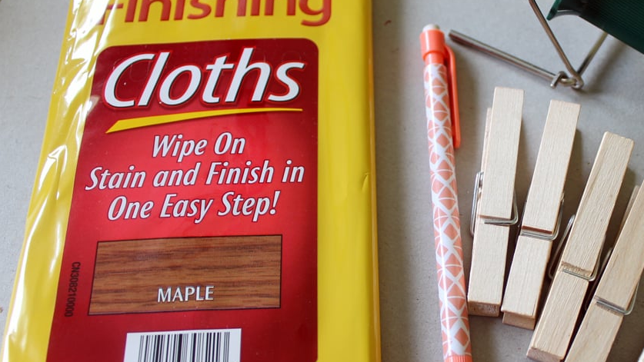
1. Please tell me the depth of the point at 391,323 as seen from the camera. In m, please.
0.296 metres
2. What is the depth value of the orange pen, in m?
0.301 metres
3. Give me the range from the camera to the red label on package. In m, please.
0.298 metres
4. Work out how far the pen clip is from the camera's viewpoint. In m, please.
0.324 metres
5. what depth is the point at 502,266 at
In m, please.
0.293 metres
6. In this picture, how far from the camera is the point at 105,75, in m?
0.320 metres
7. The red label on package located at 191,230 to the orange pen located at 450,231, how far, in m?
0.084 metres
